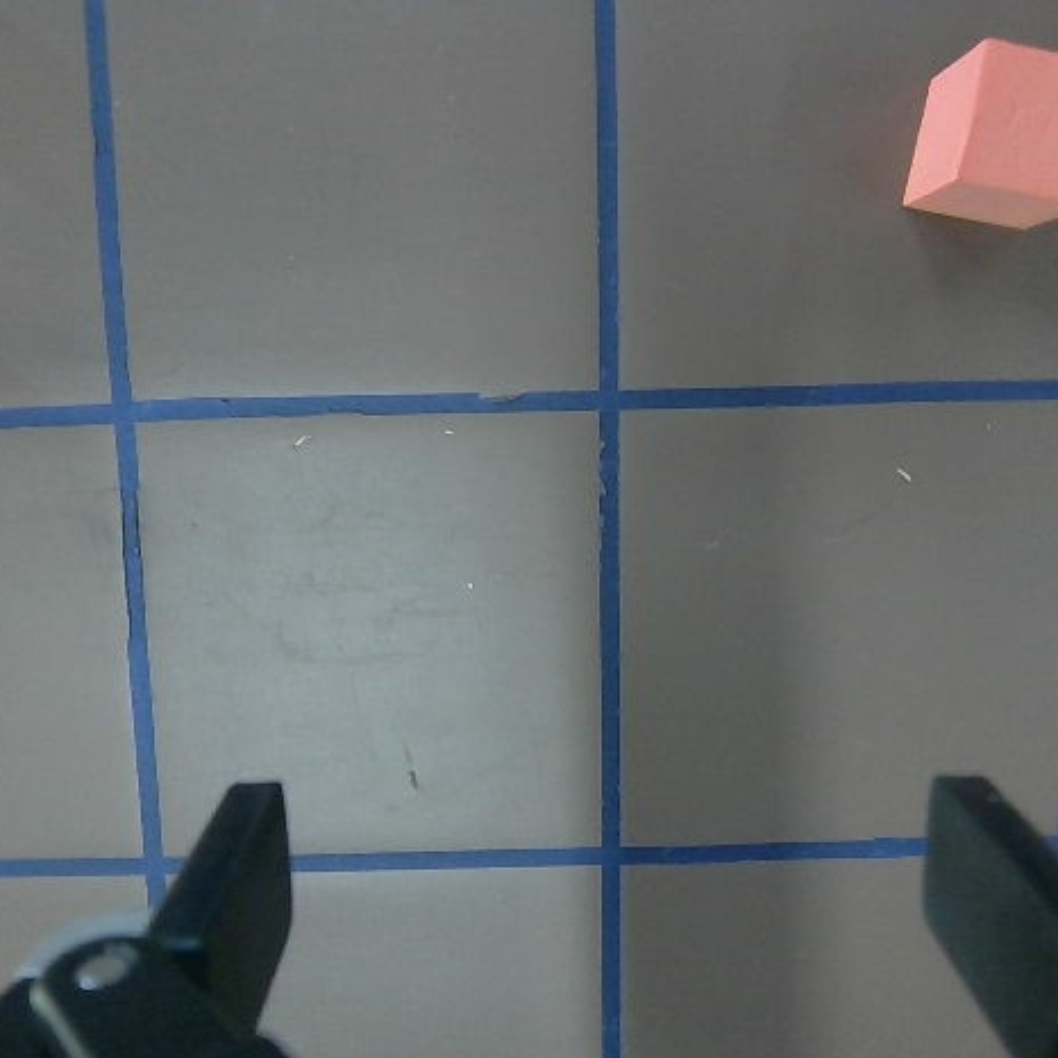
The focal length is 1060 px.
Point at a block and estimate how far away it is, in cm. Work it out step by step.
Pixel: (1018, 114)
Edges: (995, 223), (1029, 49)
Span in pixels = sqrt((1029 - 995)^2 + (223 - 49)^2) = 177 px
Actual span: about 7.5 cm
Distance = focal length * actual span / span in pixels = 1060 * 7.5 / 177 = 44.9 cm
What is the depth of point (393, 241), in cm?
51.3
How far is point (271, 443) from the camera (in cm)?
52.6
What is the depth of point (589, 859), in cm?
55.9
